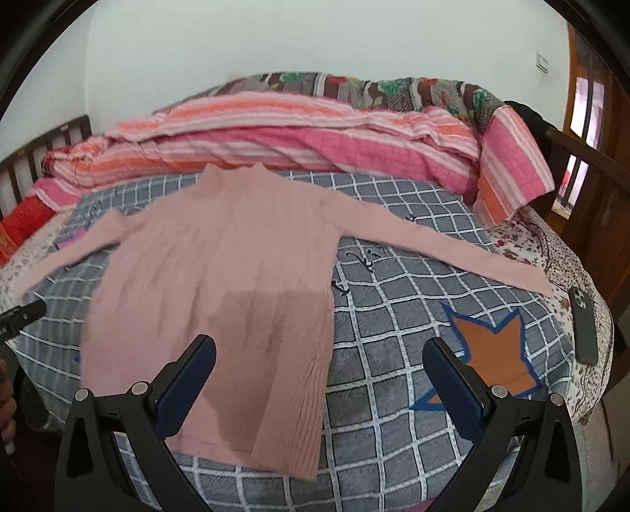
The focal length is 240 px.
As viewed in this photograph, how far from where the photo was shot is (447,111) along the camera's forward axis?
1.526 feet

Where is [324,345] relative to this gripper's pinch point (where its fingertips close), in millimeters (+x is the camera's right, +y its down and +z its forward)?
(3, 29, 68)

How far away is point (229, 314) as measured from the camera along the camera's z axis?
223 mm

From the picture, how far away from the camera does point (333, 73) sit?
54.3 centimetres

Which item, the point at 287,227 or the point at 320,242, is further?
the point at 287,227

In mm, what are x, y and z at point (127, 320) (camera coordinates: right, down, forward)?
(-218, 59, 206)

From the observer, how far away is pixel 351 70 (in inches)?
21.12

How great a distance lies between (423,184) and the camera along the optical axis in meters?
0.471

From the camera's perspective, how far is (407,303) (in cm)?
24.8

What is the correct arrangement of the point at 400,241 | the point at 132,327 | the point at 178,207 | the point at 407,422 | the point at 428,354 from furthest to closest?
the point at 178,207, the point at 400,241, the point at 132,327, the point at 407,422, the point at 428,354

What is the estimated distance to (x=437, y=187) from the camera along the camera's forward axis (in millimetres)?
467

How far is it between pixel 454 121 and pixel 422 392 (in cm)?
60.0

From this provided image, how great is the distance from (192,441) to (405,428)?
19.4cm

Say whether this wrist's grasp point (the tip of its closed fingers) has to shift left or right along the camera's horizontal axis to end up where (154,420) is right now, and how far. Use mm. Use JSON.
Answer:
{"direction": "left", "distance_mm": 53}

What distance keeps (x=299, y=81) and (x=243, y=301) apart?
62.2 centimetres

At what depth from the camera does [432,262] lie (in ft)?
1.042

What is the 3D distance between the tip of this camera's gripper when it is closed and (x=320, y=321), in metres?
0.087

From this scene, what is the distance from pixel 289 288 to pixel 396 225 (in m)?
0.225

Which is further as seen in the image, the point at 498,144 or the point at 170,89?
the point at 170,89

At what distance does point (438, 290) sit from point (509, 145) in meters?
0.392

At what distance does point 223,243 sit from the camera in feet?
1.059

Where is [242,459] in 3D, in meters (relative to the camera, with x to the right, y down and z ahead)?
(-0.068, 0.166, 0.155)

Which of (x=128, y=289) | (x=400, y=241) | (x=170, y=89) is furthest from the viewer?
(x=170, y=89)

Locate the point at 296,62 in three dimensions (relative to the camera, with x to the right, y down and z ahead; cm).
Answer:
(-6.9, -61.2, 52.5)

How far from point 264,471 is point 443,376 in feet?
0.585

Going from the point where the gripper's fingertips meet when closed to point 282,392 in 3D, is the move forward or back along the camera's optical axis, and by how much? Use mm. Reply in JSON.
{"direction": "forward", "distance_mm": 38}

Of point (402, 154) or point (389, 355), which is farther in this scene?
point (402, 154)
